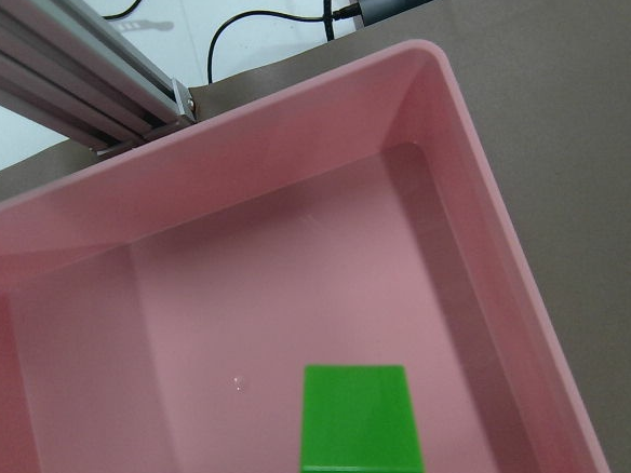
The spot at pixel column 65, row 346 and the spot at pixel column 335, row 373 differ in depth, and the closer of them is the spot at pixel column 335, row 373.
